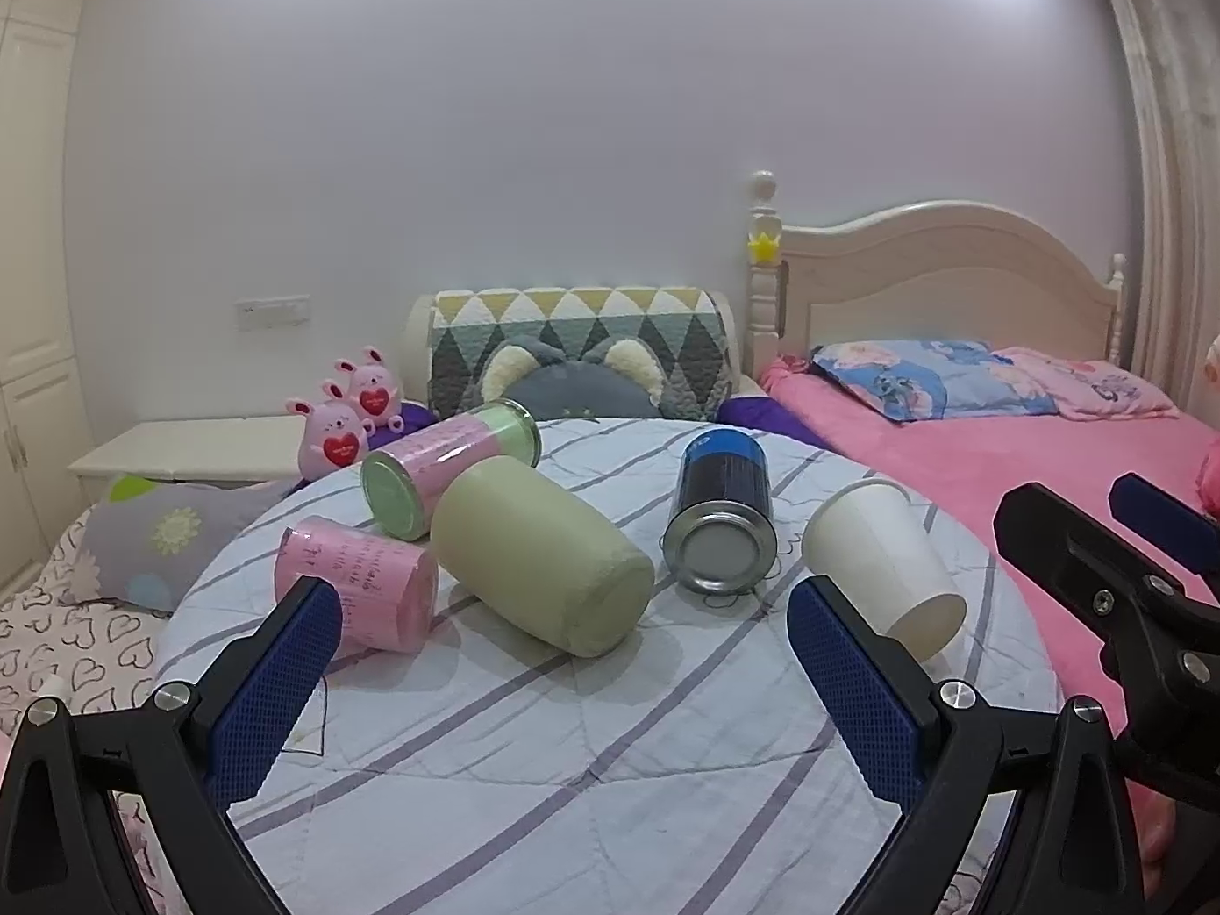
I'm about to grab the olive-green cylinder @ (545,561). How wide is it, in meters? approximately 0.072 meters
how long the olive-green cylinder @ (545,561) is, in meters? approximately 0.119 meters
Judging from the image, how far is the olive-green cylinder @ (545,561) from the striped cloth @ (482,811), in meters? approximately 0.117 meters
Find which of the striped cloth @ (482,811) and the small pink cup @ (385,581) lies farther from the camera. the small pink cup
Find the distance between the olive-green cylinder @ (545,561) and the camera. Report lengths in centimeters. approximately 24.5 centimeters
